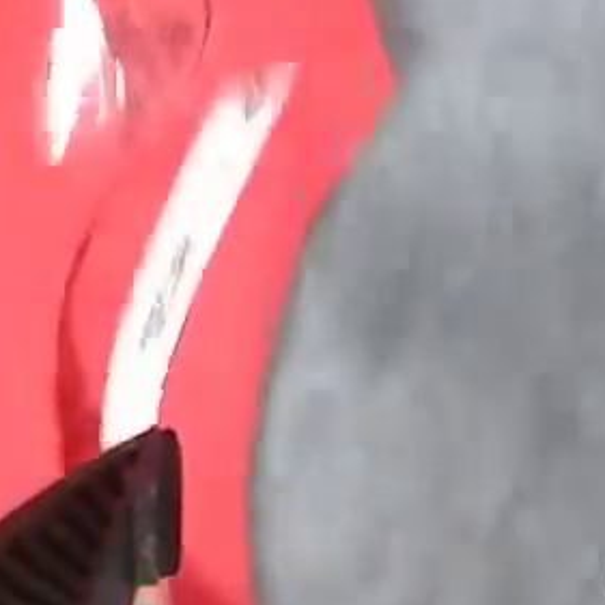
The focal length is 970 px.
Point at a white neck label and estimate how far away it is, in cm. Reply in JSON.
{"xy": [184, 250], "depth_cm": 18.7}
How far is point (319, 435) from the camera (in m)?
0.197
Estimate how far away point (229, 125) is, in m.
0.182
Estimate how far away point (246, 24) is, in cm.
17.9
